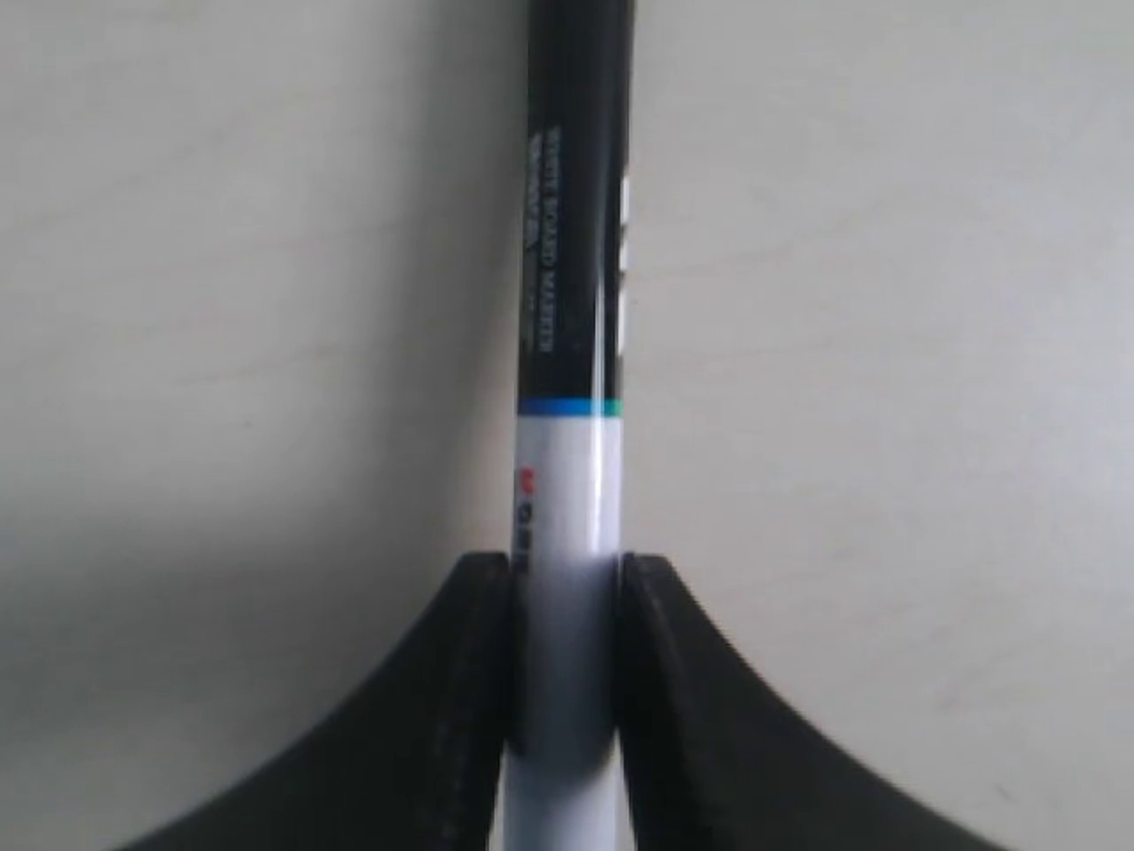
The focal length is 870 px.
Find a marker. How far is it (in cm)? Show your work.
Position in the image: (560, 788)
Endpoints: (518, 424), (621, 426)
Apparent size = sqrt((621 - 518)^2 + (426 - 424)^2) = 103 px
Physical size ≈ 1.3 cm
Distance from the camera = focal length * physical size / apparent size = 870 * 1.3 / 103 = 11.0 cm
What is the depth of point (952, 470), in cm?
14.6
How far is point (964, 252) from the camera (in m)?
0.144
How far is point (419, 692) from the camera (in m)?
0.081
